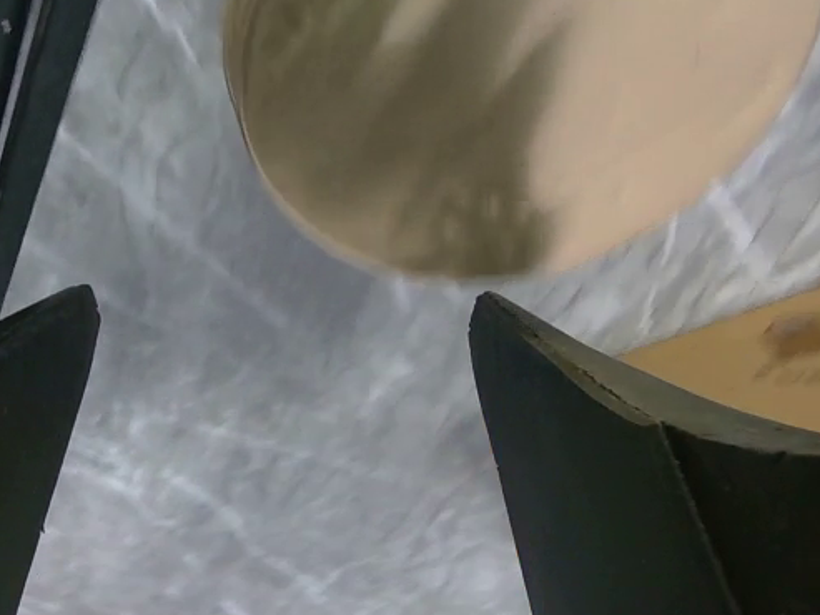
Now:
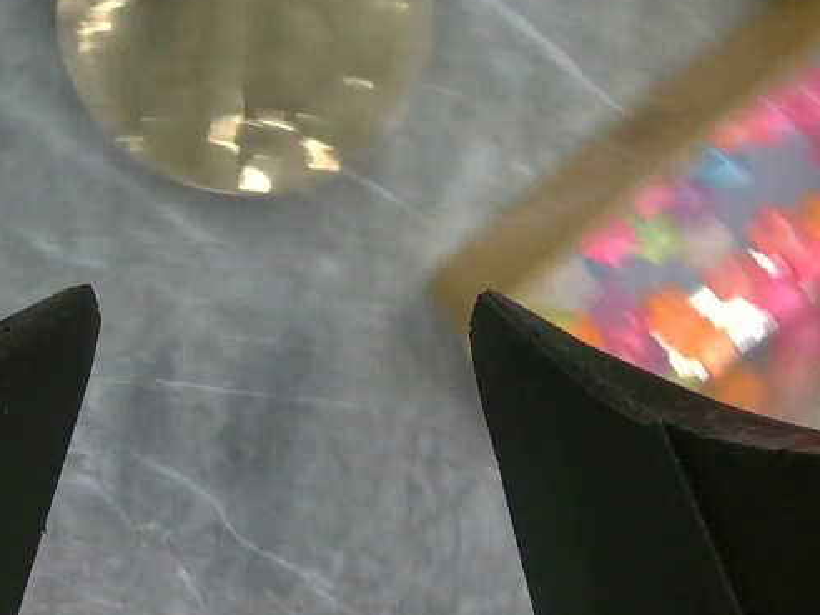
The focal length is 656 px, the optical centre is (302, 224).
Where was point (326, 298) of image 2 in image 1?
[391, 393]
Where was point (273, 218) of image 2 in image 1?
[359, 317]
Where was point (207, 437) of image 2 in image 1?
[238, 474]
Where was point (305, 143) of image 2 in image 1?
moved
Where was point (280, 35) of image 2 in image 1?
moved
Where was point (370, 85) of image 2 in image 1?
moved
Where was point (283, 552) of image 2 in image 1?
[286, 561]
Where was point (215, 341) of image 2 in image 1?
[267, 406]
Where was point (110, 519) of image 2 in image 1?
[132, 513]
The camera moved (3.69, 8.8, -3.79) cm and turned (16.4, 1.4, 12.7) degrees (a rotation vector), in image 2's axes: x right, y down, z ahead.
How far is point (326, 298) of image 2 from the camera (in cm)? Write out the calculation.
Match in image 1: (391, 393)
Lens distortion: small
Without the rotation = (391, 393) rotated by (-16.4, -1.4, -12.7) degrees = (446, 586)
Disparity in y = 586 - 298 = 288 px
Pixels from centre = 586 - 224 = 362 px
Depth = (focal length × move down - pixels from centre × move ahead) / disparity = (656 × 8.8 - 362 × (-3.79)) / 288 = (5772.8 - (-1371.98)) / 288 = 7144.78 / 288 = 24.8 cm
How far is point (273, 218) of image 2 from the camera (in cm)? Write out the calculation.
Match in image 1: (359, 317)
Lens distortion: small
Without the rotation = (359, 317) rotated by (-16.4, -1.4, -12.7) degrees = (390, 505)
Disparity in y = 505 - 218 = 287 px
Pixels from centre = 505 - 224 = 281 px
Depth = (focal length × move down - pixels from centre × move ahead) / disparity = (656 × 8.8 - 281 × (-3.79)) / 287 = (5772.8 - (-1064.99)) / 287 = 6837.79 / 287 = 23.8 cm
